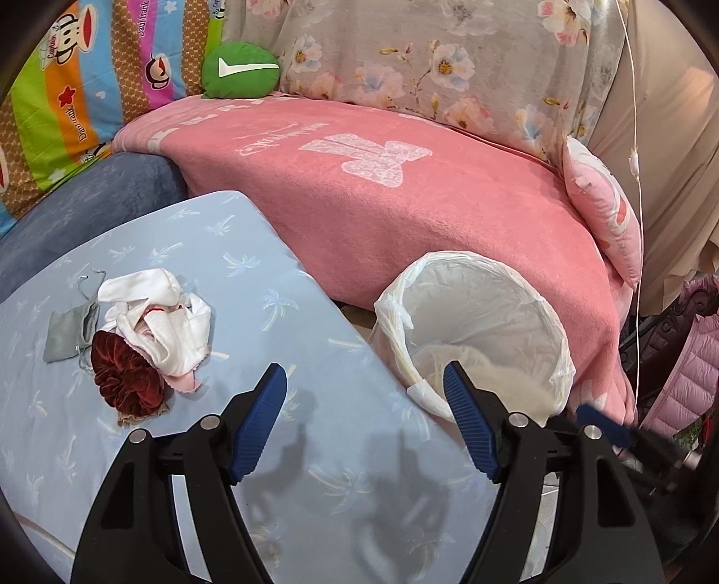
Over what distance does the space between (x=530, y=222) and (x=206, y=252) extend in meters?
0.530

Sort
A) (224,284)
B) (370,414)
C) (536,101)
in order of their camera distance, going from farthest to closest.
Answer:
(536,101) > (224,284) > (370,414)

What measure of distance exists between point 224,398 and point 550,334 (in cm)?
38.2

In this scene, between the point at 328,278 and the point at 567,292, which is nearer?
the point at 567,292

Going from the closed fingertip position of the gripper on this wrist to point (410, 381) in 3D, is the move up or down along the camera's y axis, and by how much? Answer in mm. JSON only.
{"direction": "down", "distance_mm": 40}

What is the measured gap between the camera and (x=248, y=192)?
0.462m

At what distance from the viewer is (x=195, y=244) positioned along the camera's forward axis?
0.312 meters

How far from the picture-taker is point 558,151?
2.199 feet

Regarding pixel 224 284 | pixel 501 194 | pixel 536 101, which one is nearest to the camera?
pixel 224 284

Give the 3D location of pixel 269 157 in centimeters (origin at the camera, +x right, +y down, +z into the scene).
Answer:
(-17.1, -24.1, 42.7)

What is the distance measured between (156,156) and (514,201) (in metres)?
0.887

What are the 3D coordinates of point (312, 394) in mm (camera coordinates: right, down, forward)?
(-44, 84, 215)

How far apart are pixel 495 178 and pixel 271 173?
48.2 centimetres

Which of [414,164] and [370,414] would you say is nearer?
[370,414]

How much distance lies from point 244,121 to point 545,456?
2.664 feet

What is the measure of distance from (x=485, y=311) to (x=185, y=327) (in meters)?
0.397

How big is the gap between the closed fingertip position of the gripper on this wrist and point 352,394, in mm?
104

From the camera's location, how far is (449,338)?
18.24 inches

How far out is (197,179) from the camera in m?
0.517

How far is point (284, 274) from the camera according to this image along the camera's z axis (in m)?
0.304

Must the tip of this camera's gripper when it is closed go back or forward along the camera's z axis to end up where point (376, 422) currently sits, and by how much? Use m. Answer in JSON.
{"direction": "forward", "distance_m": 0.078}

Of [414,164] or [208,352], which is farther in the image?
[414,164]

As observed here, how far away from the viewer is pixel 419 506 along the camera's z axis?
6.43 inches

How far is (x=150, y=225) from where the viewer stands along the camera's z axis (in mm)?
323

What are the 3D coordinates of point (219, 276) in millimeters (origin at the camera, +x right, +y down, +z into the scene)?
(-167, -20, 285)

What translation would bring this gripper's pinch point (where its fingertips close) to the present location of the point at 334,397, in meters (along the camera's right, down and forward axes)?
(-0.026, 0.052, 0.087)

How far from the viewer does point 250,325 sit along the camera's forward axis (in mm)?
251
